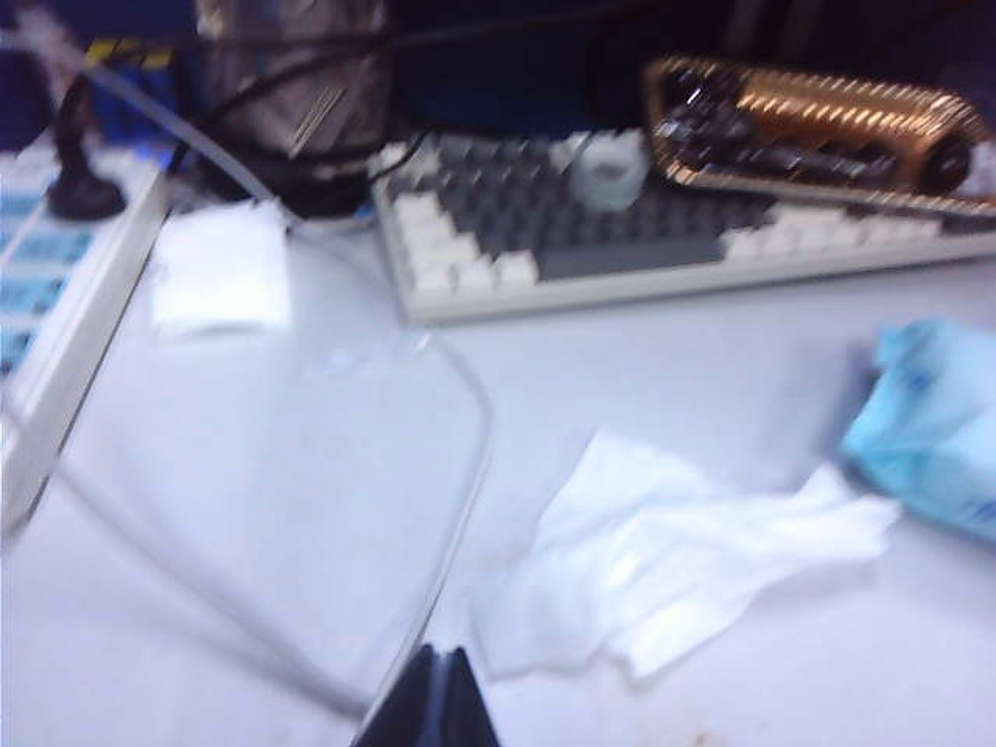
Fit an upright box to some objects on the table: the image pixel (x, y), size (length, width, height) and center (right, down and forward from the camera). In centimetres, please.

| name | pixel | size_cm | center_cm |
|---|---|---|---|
| crumpled white tissue | [641, 557] | [17.4, 10.3, 3.8] | [6.8, 5.4, 29.2] |

